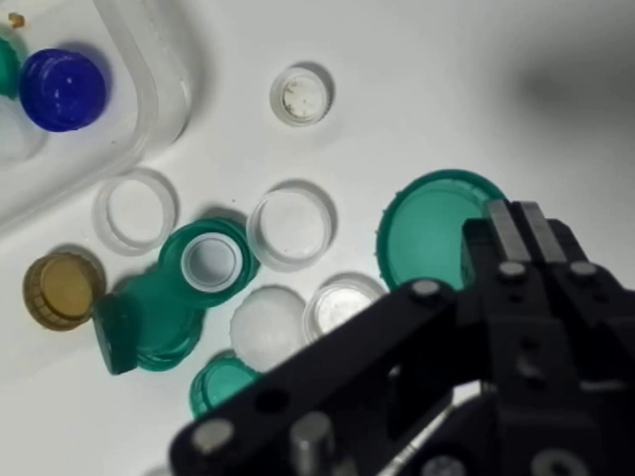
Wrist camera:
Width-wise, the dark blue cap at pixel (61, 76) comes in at 4.3 centimetres.
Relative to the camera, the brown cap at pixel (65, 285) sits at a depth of 31.7 centimetres.
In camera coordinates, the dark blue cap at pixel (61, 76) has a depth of 29.8 centimetres.
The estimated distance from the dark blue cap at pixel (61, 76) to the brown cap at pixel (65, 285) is 10.8 centimetres.
